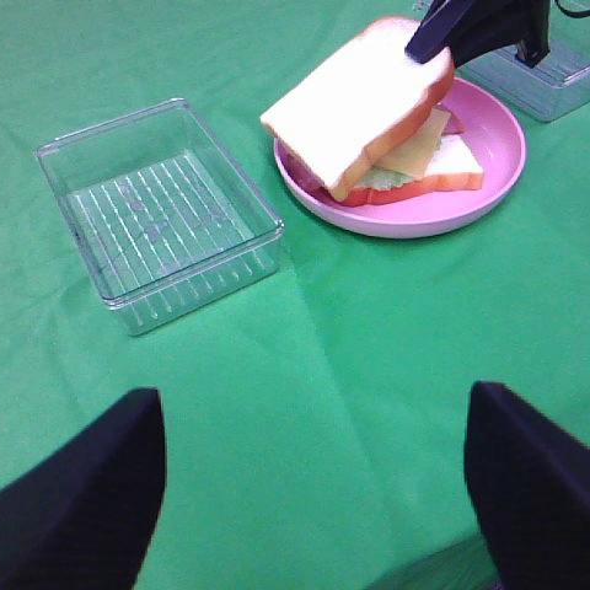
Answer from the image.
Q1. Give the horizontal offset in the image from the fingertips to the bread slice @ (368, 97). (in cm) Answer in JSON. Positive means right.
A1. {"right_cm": 4.6}

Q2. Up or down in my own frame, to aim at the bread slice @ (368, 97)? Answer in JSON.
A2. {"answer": "up"}

